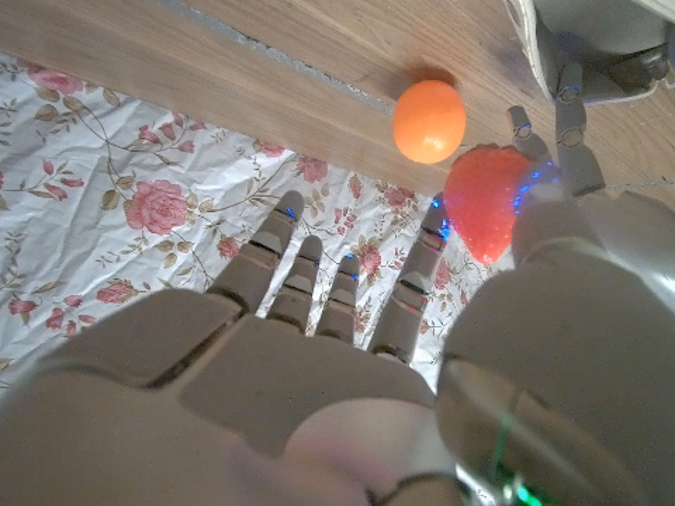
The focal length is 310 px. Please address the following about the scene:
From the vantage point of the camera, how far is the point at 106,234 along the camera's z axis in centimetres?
48.1

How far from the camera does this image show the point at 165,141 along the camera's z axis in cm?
51.1

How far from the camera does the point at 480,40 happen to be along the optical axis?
0.822 ft

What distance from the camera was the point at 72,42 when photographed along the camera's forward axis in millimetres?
372

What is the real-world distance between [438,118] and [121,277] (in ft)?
1.573

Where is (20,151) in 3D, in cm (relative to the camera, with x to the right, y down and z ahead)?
(-39.7, -11.8, 44.1)

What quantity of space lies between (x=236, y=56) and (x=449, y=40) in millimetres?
210

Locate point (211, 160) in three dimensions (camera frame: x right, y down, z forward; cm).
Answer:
(-20.2, -13.8, 54.1)

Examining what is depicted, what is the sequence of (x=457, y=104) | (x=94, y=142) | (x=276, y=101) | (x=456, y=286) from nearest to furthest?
(x=457, y=104)
(x=276, y=101)
(x=94, y=142)
(x=456, y=286)

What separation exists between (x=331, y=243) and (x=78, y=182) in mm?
383

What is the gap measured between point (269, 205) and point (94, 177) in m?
0.242

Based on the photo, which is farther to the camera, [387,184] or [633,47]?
[387,184]

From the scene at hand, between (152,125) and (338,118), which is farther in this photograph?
(152,125)

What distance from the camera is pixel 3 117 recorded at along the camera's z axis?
436mm

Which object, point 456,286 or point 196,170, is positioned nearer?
point 196,170

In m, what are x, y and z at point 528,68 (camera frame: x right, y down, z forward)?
(0.170, -0.152, 0.270)

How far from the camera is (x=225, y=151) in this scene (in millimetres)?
549

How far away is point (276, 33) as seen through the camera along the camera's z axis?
290 millimetres

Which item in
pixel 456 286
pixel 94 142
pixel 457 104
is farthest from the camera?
pixel 456 286

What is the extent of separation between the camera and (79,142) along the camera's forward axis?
46.8cm

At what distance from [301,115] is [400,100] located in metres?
0.176

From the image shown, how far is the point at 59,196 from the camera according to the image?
462 mm

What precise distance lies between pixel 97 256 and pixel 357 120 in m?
0.406
